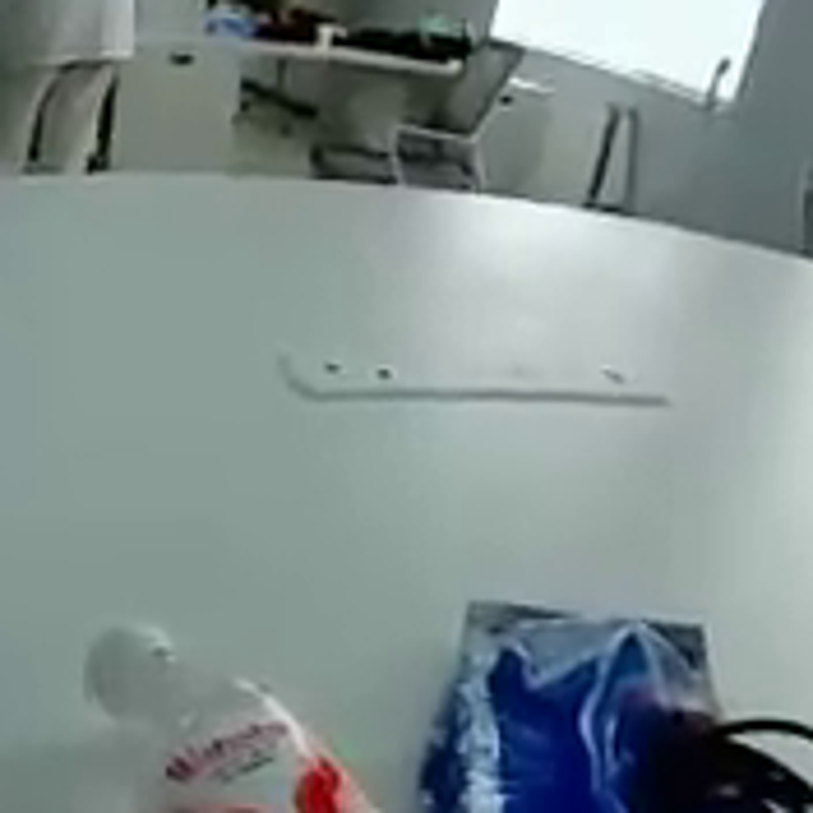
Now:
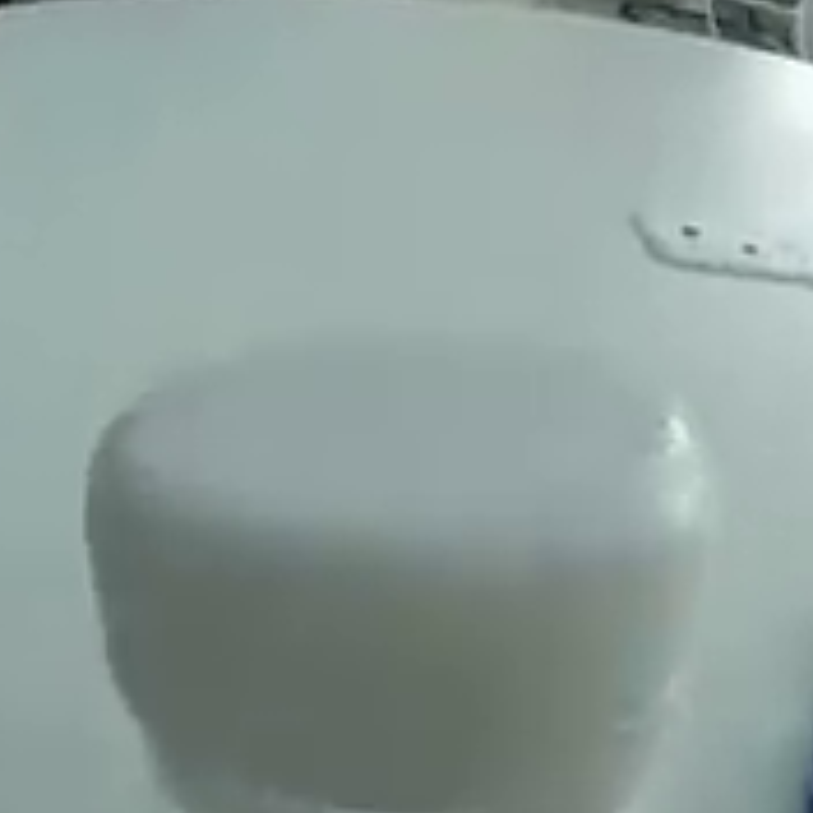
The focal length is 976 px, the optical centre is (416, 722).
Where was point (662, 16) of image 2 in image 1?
[348, 158]
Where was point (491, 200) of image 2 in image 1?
[160, 362]
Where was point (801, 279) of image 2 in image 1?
[429, 394]
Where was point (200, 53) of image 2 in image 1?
out of view
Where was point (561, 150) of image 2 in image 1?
[223, 309]
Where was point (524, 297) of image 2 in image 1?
[185, 442]
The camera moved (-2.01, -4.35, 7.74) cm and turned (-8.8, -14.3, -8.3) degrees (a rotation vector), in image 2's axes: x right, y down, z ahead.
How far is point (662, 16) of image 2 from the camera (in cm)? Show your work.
In image 1: (348, 158)
Lens distortion: too large to triangulate
Estimated depth ≈ 266.8 cm
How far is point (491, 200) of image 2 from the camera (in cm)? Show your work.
In image 1: (160, 362)
Lens distortion: too large to triangulate
Estimated depth ≈ 45.5 cm
